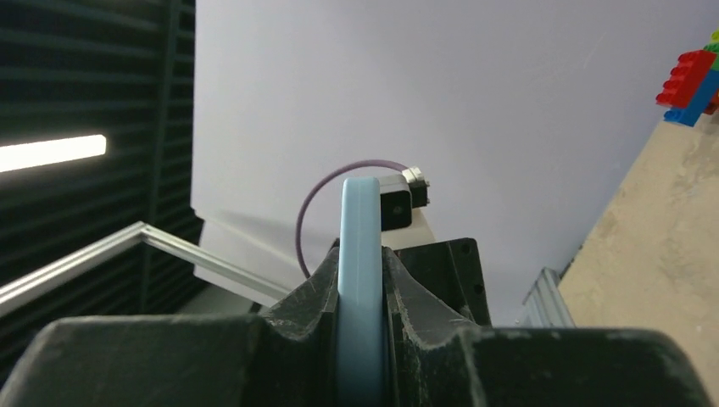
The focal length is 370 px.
> What's the camera's distance to the surface at [523, 318] (meters)? A rough figure will do. Just the number.
0.78
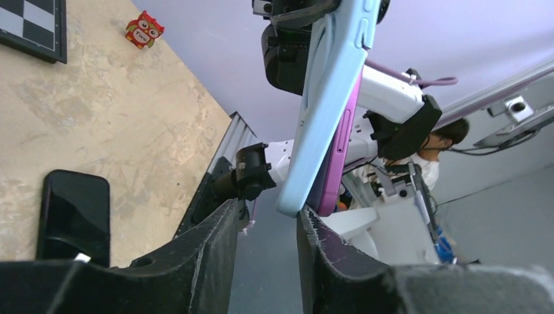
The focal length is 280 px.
> What's the camera's distance to the surface at [284, 232] (meters)? A rough figure will do. Just the number.
0.75
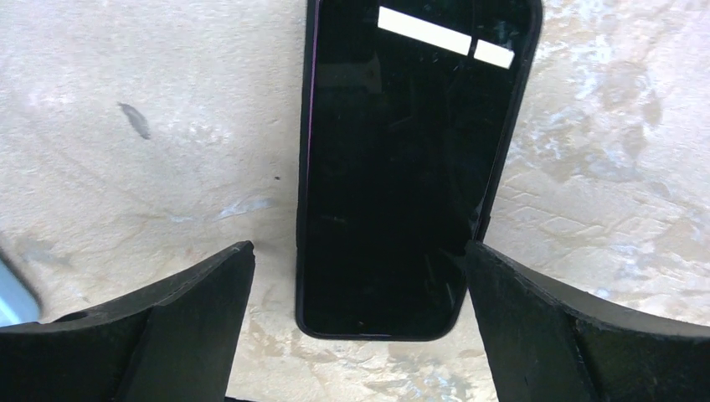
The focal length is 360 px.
> What's the camera's distance to the surface at [320, 90] (meters)? A rough figure will do. Just the number.
0.13
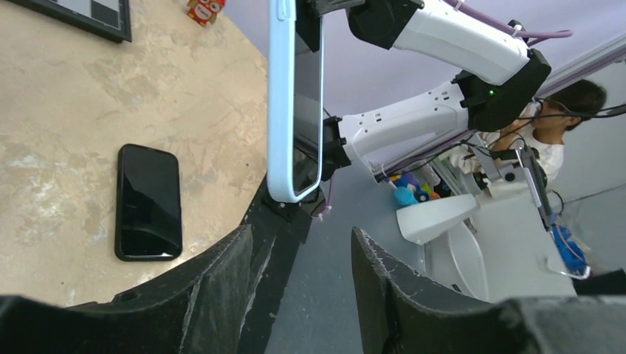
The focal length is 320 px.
> What's the camera's distance to the surface at [477, 86] (meters)? A rough figure will do. Just the number.
0.45
